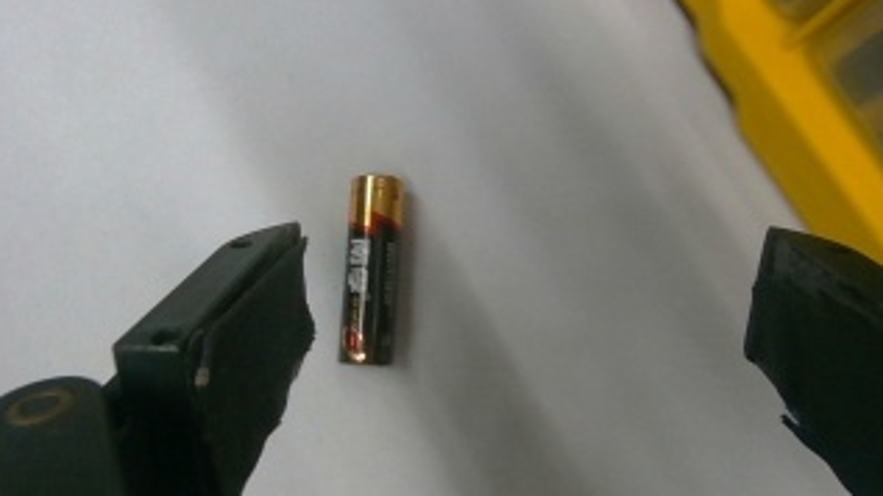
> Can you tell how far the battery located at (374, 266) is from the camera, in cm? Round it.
15
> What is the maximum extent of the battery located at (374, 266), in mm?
48
